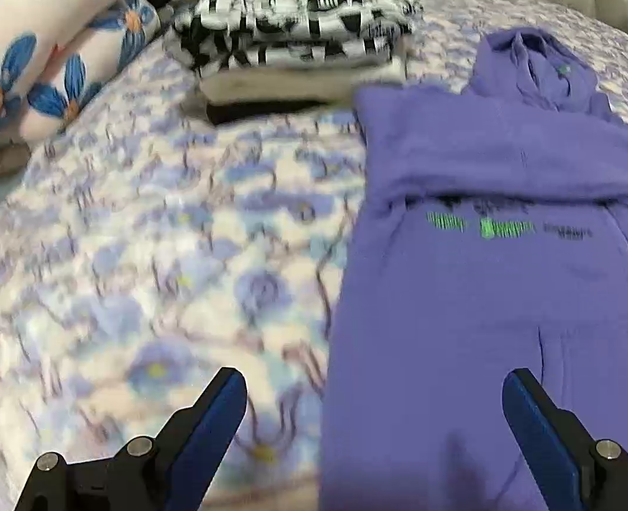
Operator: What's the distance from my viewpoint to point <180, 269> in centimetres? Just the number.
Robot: 27.7
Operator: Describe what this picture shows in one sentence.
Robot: Two gripper fingers reach over a partly folded purple hoodie laid on a floral blanket, with a stack of folded fabric and a flower-patterned item behind it.
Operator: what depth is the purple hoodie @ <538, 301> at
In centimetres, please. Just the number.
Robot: 20.6
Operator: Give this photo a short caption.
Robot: Gripper folding a purple hoodie
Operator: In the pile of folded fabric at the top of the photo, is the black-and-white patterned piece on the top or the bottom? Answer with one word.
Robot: Top
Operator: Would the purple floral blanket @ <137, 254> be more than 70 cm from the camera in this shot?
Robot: no
